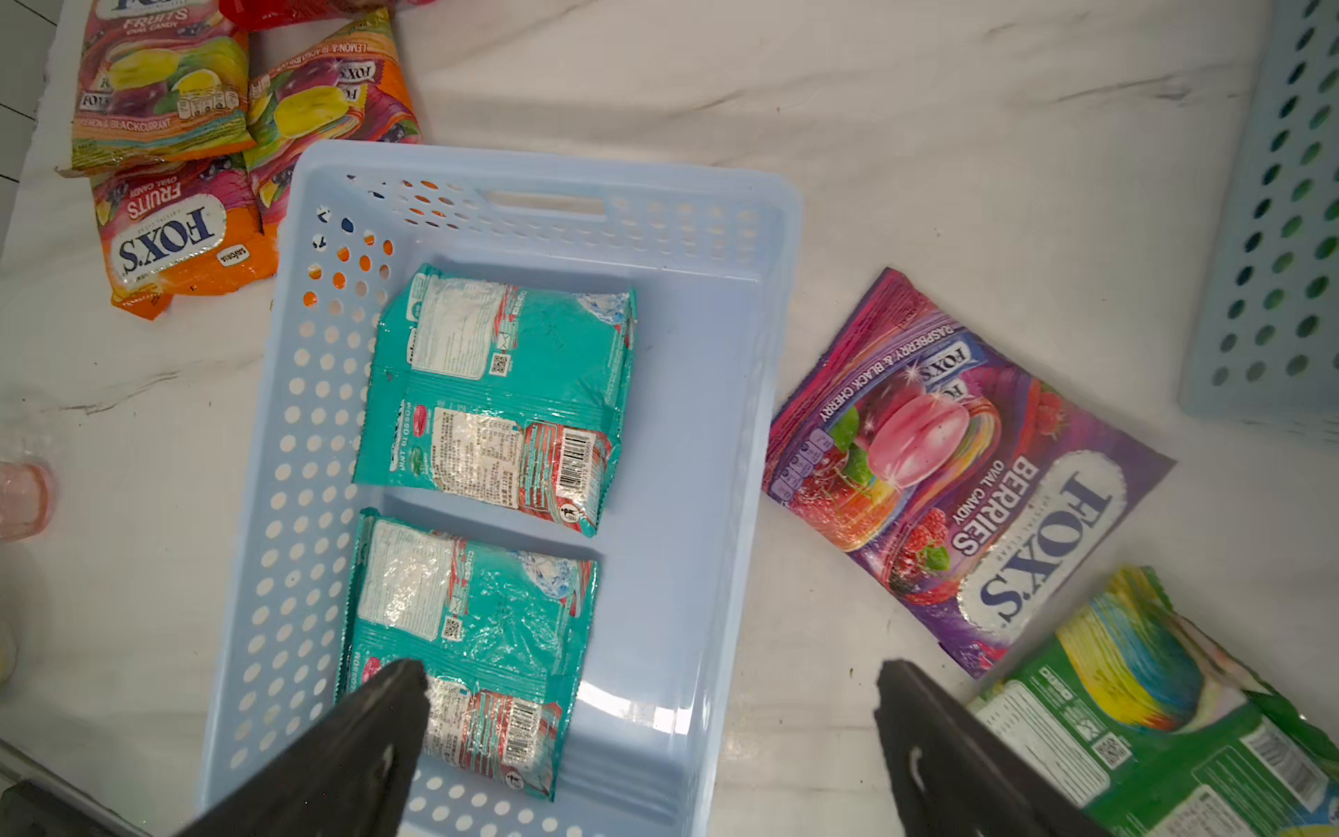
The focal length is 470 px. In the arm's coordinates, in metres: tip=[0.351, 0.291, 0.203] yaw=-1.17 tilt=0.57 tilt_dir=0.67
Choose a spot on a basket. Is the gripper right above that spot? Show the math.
Basket: pixel (688, 435)
Spot straight below the gripper: (704, 539)
Error right in the picture ≈ -0.010 m
Error up in the picture ≈ 0.056 m
Picture right, in the arm's axes = (cos(yaw), sin(yaw)) = (cos(-1.17), sin(-1.17)) = (0.390, -0.921)
Picture up, in the arm's axes = (-sin(yaw), cos(yaw)) = (0.921, 0.390)
Move = error right · picture right + error up · picture up = -0.010 · (0.390, -0.921) + 0.056 · (0.921, 0.390) = (0.048, 0.031) m
New position = tip + move = (0.351, 0.291) + (0.048, 0.031) = (0.399, 0.322) m
Distance to move = √(0.048² + 0.031²) = 0.057 m
Lined up (within 0.02 m)? 0.057 ≥ 0.02, so no
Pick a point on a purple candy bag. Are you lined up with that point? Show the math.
Purple candy bag: pixel (948, 477)
Spot straight below the gripper: (704, 539)
Error right in the picture ≈ 0.122 m
Error up in the picture ≈ 0.036 m
Picture right, in the arm's axes = (cos(yaw), sin(yaw)) = (cos(-1.17), sin(-1.17)) = (0.390, -0.921)
Picture up, in the arm's axes = (-sin(yaw), cos(yaw)) = (0.921, 0.390)
Move = error right · picture right + error up · picture up = 0.122 · (0.390, -0.921) + 0.036 · (0.921, 0.390) = (0.081, -0.098) m
New position = tip + move = (0.351, 0.291) + (0.081, -0.098) = (0.432, 0.193) m
Distance to move = √(0.081² + (-0.098)²) = 0.127 m
Lined up (within 0.02 m)? 0.127 ≥ 0.02, so no
